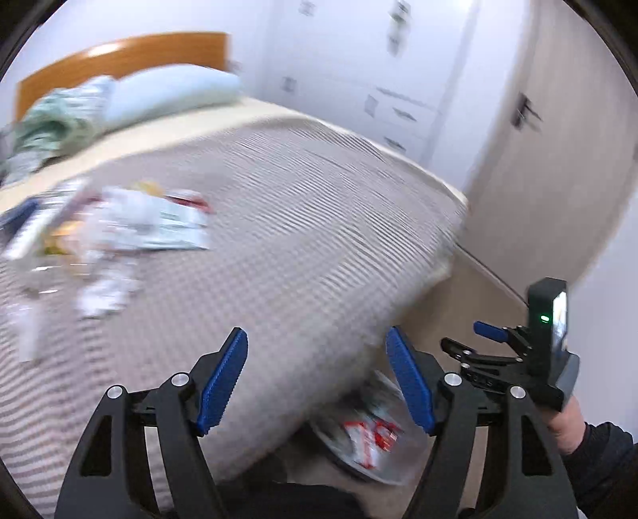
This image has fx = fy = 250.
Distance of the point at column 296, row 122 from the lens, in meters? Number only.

0.870

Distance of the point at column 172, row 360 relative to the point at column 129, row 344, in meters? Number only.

0.054

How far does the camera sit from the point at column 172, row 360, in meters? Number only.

0.198

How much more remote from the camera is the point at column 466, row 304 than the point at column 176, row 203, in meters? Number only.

0.646

